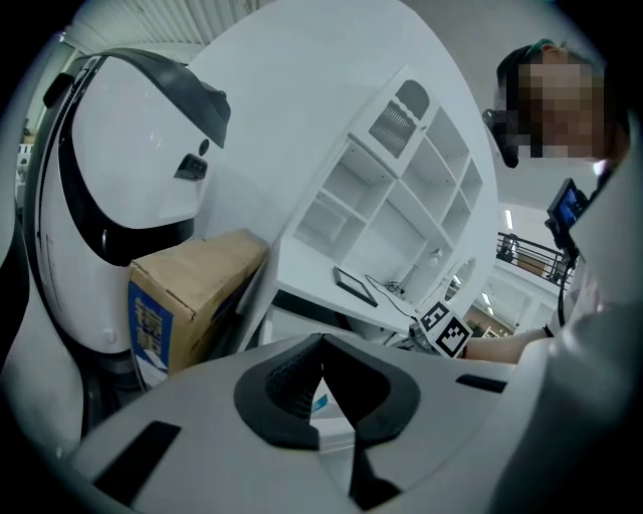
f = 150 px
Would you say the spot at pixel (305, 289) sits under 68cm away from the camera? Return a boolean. true
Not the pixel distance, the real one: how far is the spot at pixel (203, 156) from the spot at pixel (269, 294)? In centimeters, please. From the spot at pixel (203, 156) to the spot at pixel (269, 294) it is 46.8cm.
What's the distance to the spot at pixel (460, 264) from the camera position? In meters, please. The spot at pixel (460, 264) has a depth from the camera of 1.249m.
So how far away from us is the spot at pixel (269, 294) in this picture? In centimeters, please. The spot at pixel (269, 294) lies at roughly 28.5cm from the camera.
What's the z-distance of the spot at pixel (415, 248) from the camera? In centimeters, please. From where the picture was taken, the spot at pixel (415, 248) is about 106.7cm away.
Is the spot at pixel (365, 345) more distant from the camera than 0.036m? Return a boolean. true
